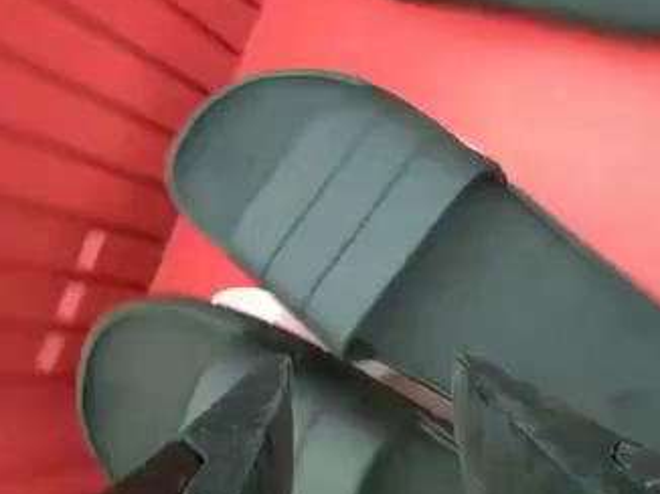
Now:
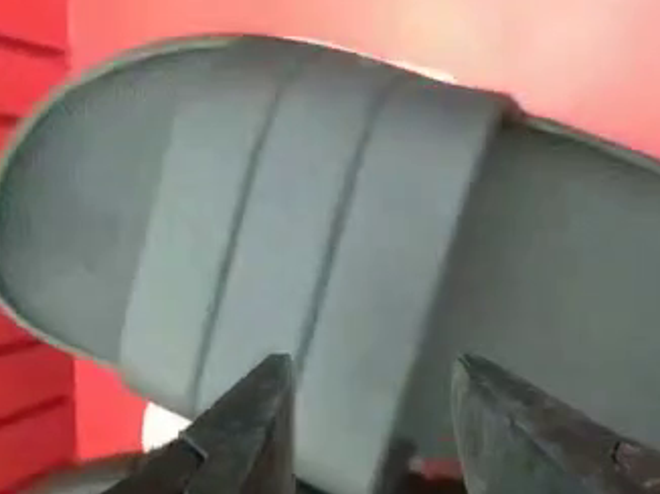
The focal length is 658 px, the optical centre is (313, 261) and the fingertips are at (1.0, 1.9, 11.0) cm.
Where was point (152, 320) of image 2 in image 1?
[262, 217]
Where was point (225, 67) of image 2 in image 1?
[351, 97]
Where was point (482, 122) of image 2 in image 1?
[468, 177]
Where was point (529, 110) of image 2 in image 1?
[507, 176]
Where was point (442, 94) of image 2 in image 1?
[460, 151]
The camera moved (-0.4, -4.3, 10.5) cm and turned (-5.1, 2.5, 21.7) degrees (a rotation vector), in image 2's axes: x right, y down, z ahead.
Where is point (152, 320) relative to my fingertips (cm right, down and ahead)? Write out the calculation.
In image 1: (262, 217)
Lens distortion: small
With the camera's turn undone = (262, 217) rotated by (5.1, -2.5, -21.7) degrees = (209, 187)
Disparity in y = 187 − 320 = -133 px
Pixels from centre = 187 − 261 = -74 px
Depth = (focal length × move down − pixels from centre × move ahead) / disparity = (658 × (-4.3) − (-74) × 10.5) / (-133) = (-2829.4 − (-777)) / (-133) = -2052.4 / (-133) = 15.4 cm
Right of the camera = (x − centre x) × depth / focal length = (152 − 313) × 15.4 / 658 = -3.8 cm
Down from the camera = (y − centre y) × depth / focal length = (320 − 261) × 15.4 / 658 = 1.4 cm
From the fingertips = (right, down, depth) − fingertips = (-3.8, 1.4, 15.4) − (1.0, 1.9, 11.0) = (-4.8, -0.5, 4.4) cm
Is that point where the fingertips would close? no
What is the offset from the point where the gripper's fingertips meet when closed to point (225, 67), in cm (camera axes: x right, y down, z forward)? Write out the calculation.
In image 1: (351, 97)
Lens distortion: small, but there's too little parallax to triangulate reliably
Depth ≈ 14.6 cm
Right of the camera = (x − centre x) × depth / focal length = (225 − 313) × 14.6 / 658 = -2.0 cm
Down from the camera = (y − centre y) × depth / focal length = (67 − 261) × 14.6 / 658 = -4.3 cm
From the fingertips = (right, down, depth) − fingertips = (-2.0, -4.3, 14.6) − (1.0, 1.9, 11.0) = (-3.0, -6.2, 3.6) cm
Is that point where the fingertips would close? no
